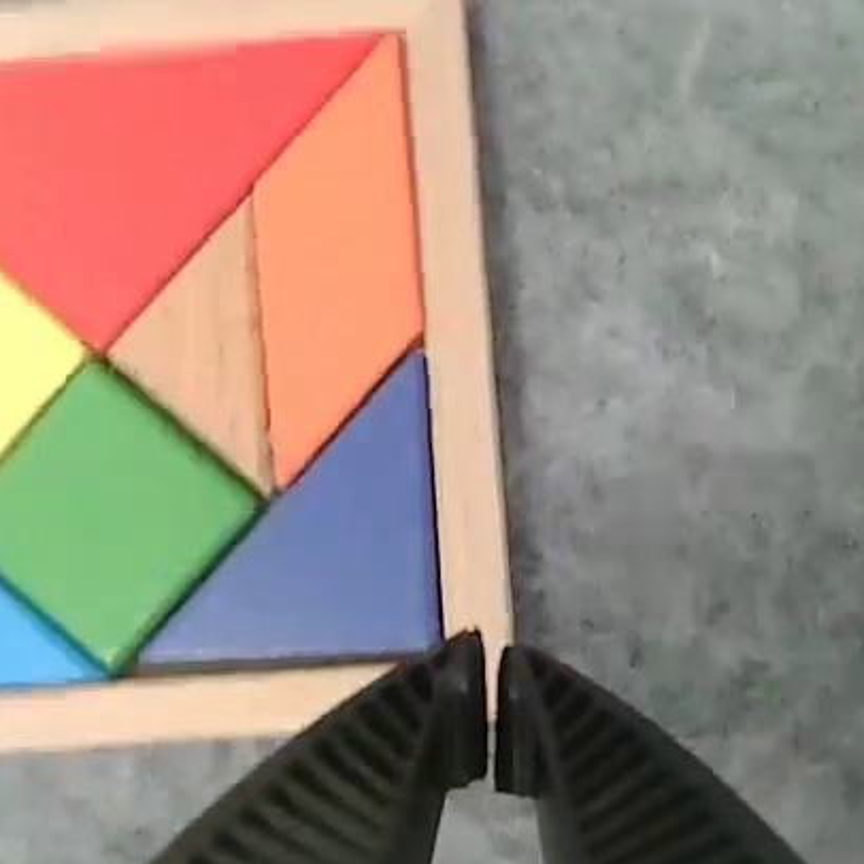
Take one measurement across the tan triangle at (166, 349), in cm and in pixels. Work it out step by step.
Real size: about 2.6 cm
Edge pixels: (111, 354), (260, 343)
Size in pixels = sqrt((260 - 111)^2 + (354 - 343)^2) = 149 px
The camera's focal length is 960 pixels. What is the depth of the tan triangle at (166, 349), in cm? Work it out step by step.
Depth = focal length * real size / size in pixels = 960 * 2.6 / 149 = 16.8 cm
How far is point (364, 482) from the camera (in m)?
0.158
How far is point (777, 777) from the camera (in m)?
0.156
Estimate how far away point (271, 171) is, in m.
0.154
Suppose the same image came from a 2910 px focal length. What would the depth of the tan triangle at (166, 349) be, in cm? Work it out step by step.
Depth = focal length * real size / size in pixels = 2910 * 2.6 / 149 = 50.8 cm
